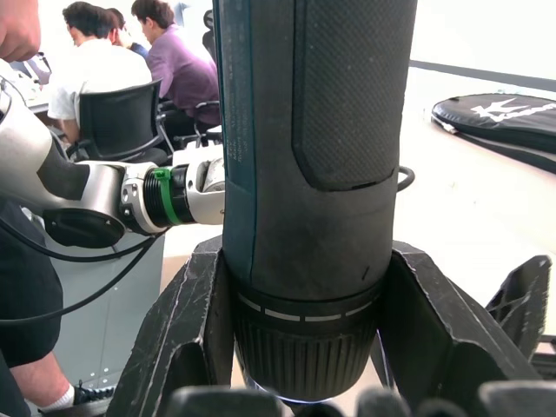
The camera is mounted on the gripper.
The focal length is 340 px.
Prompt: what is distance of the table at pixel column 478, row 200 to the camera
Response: 17.0 inches

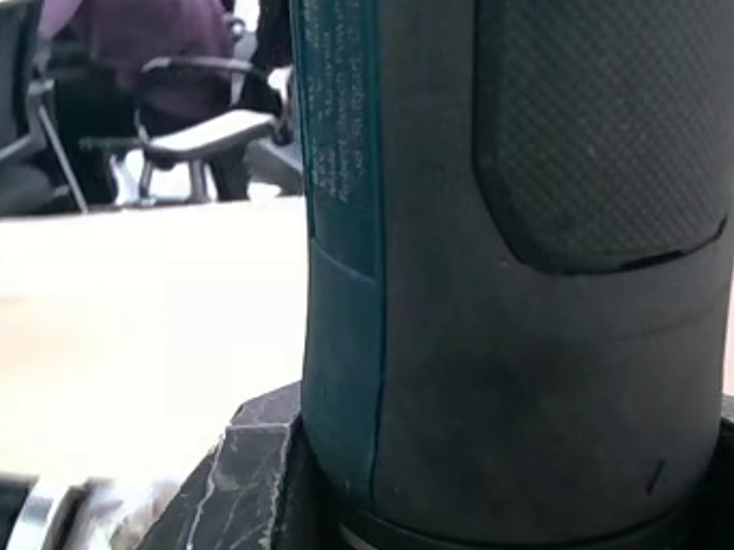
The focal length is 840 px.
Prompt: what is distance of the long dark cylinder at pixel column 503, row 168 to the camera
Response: 2.3 inches

